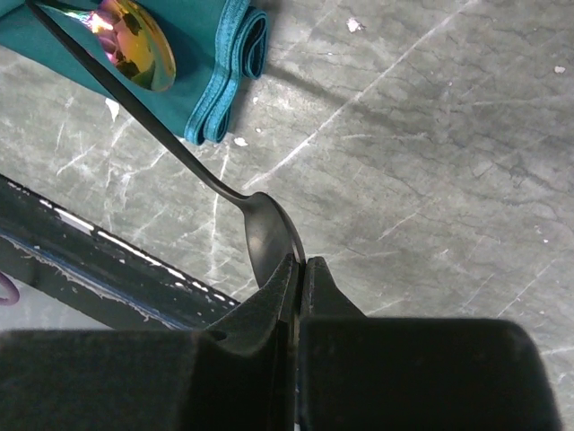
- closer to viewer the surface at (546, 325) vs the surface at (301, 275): the surface at (301, 275)
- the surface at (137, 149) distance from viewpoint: 0.272 m
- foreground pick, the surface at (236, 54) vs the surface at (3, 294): the surface at (236, 54)
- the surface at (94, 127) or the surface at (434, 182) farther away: the surface at (94, 127)
